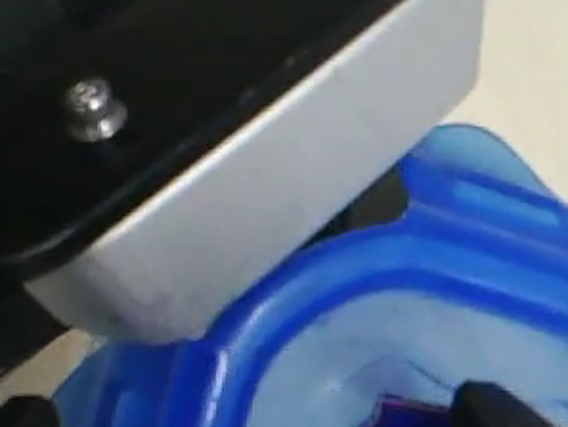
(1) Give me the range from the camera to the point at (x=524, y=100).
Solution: Close to 13.3 inches.
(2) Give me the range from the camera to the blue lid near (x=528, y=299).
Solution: Close to 4.9 inches.
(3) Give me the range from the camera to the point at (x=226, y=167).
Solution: Close to 3.5 inches.
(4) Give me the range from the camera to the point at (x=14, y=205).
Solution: Close to 3.4 inches.
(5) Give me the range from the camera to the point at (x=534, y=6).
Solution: Close to 13.5 inches.
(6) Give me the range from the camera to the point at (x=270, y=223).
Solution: Close to 3.9 inches.
